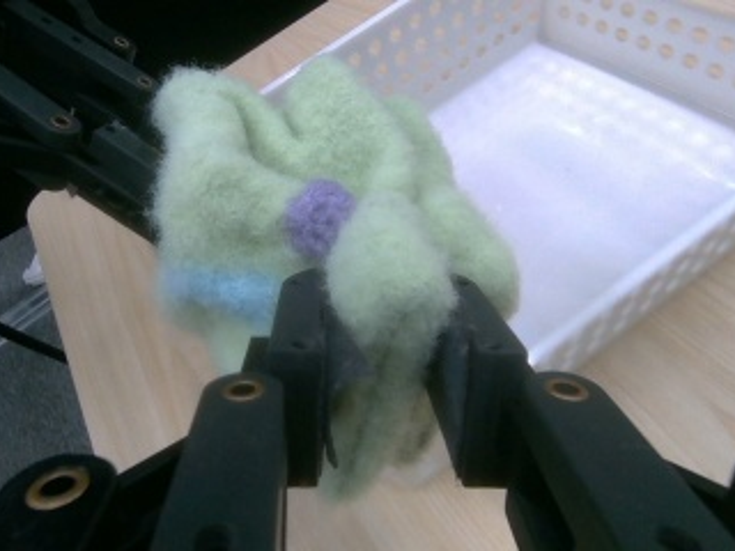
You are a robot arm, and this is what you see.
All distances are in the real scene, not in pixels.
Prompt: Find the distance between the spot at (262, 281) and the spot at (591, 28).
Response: 0.320m

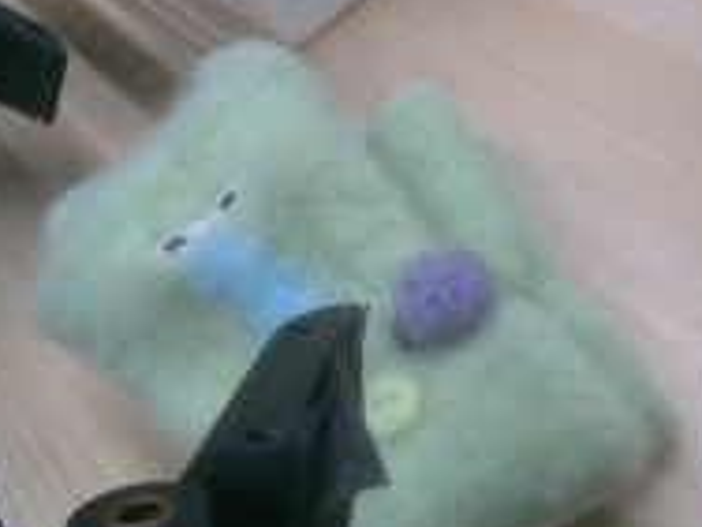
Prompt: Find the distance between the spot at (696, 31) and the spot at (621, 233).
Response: 0.061m

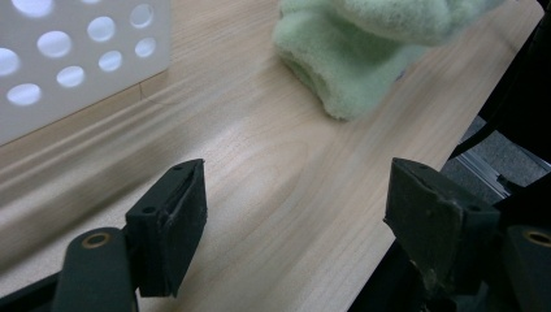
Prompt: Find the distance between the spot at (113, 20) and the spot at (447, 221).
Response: 0.115m

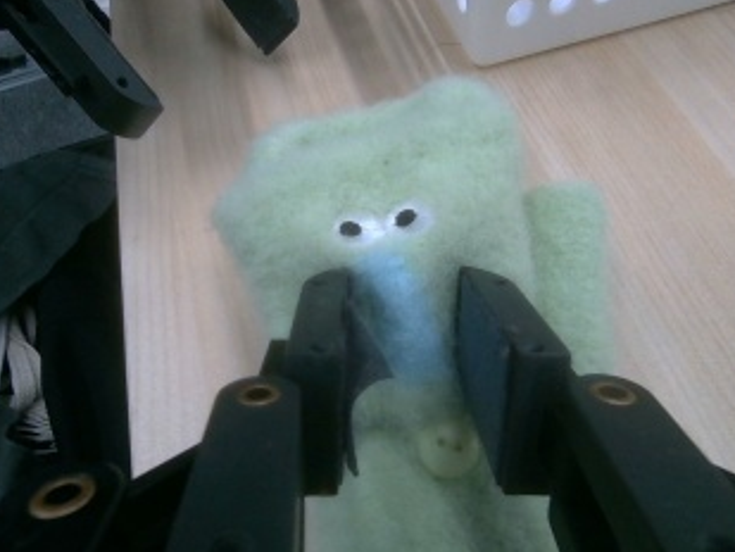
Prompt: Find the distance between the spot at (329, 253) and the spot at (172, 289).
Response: 0.084m

